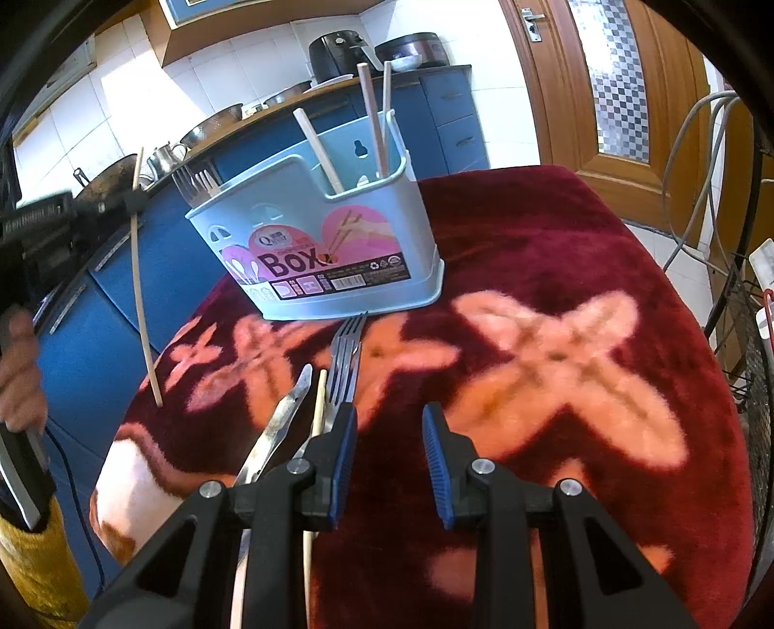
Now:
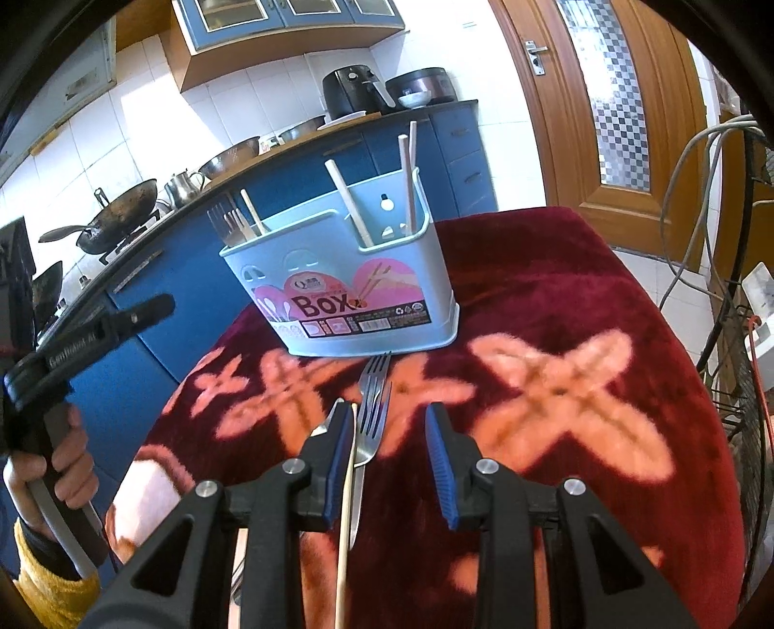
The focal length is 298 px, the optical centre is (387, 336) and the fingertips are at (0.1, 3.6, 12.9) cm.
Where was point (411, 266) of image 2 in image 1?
[384, 214]
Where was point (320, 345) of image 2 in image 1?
[292, 307]
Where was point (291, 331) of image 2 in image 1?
[263, 293]
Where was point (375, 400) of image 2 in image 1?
[345, 365]
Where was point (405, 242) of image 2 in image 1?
[376, 186]
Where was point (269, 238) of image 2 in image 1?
[231, 193]
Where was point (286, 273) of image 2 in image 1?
[251, 229]
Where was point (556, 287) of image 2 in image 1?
[551, 243]
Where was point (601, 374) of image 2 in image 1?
[604, 339]
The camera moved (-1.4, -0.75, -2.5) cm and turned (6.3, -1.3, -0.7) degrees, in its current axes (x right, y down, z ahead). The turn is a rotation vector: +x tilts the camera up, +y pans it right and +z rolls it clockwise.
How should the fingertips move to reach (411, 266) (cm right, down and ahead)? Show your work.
Same point in image 1: (384, 214)
Lens distortion: small
With the camera's turn undone = (384, 214) rotated by (-6.3, 1.3, 0.7) degrees = (392, 251)
Disparity in x = 392 - 411 = -19 px
Pixels from centre = 392 - 387 = 5 px
Depth = (focal length × move right - pixels from centre × move ahead) / disparity = (298 × (-1.4) - 5 × (-2.5)) / (-19) = (-417.2 - (-12.5)) / (-19) = -404.7 / (-19) = 21.3 cm
Right of the camera = (x - centre x) × depth / focal length = (411 - 387) × 21.3 / 298 = 1.7 cm
Down from the camera = (y - centre y) × depth / focal length = (266 - 336) × 21.3 / 298 = -5.0 cm
From the fingertips = (right, down, depth) - fingertips = (1.7, -5.0, 21.3) - (0.1, 3.6, 12.9) = (1.6, -8.6, 8.4) cm
Would the fingertips close on that exact spot? no
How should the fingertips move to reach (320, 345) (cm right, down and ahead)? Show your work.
Same point in image 1: (292, 307)
Lens distortion: too large to triangulate
Estimated depth ≈ 29.2 cm
Right of the camera ≈ -6.8 cm
Down from the camera ≈ 0.9 cm
From the fingertips = (right, down, depth) - fingertips = (-6.8, 0.9, 29.2) - (0.1, 3.6, 12.9) = (-6.9, -2.7, 16.3) cm
Would the fingertips close on that exact spot? no
